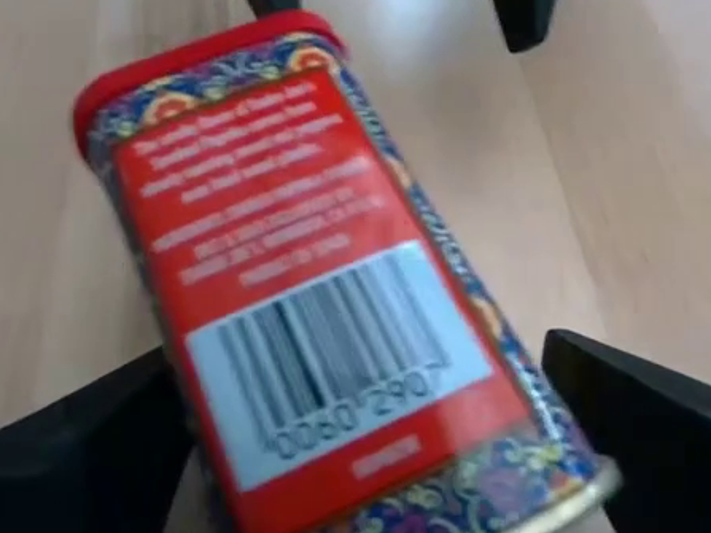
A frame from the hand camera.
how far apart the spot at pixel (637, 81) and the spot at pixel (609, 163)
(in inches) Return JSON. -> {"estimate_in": 1.4}
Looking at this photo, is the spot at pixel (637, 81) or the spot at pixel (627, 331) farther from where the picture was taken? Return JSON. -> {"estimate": "spot at pixel (637, 81)"}
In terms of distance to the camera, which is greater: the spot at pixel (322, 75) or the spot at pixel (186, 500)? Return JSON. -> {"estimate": "spot at pixel (186, 500)"}
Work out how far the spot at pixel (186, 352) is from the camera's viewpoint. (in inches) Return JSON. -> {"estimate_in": 2.6}
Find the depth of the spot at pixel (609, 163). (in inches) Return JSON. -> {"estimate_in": 6.0}
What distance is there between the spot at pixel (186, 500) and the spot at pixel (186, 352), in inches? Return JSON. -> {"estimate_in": 2.4}
